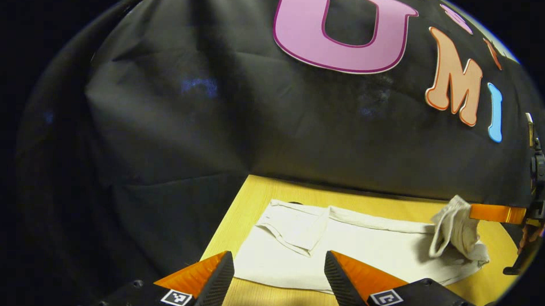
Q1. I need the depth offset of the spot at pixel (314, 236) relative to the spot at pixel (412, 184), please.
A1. -5.7 centimeters

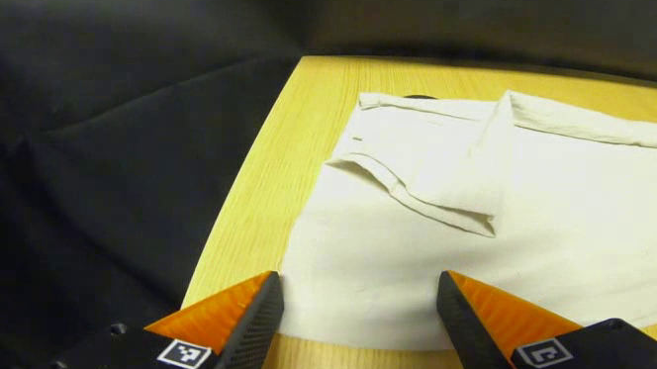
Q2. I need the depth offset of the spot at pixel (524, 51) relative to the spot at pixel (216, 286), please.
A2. 4.4 centimeters

